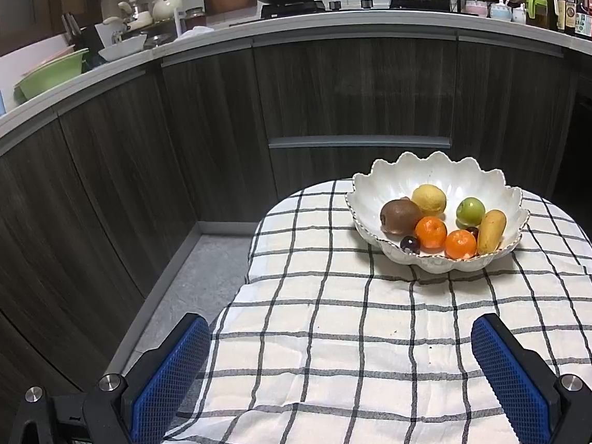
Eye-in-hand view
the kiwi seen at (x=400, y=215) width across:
6.5 centimetres
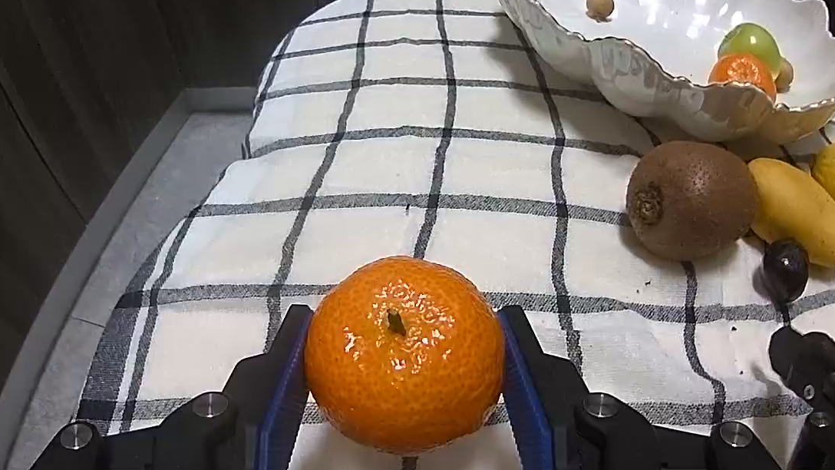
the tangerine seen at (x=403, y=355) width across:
4.4 centimetres
